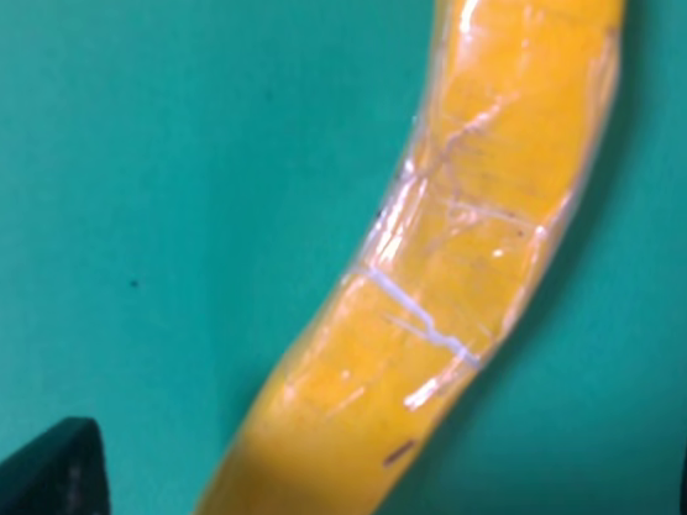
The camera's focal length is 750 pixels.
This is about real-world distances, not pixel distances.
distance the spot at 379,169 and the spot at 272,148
It's about 1.0 inches.
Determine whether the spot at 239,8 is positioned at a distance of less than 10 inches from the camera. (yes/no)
yes
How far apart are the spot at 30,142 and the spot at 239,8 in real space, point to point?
I get 2.2 inches.
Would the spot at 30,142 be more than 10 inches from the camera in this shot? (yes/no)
no
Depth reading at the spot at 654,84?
6.7 inches, roughly.
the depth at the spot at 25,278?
Looks like 7.0 inches.
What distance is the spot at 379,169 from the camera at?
It's about 6.6 inches away.
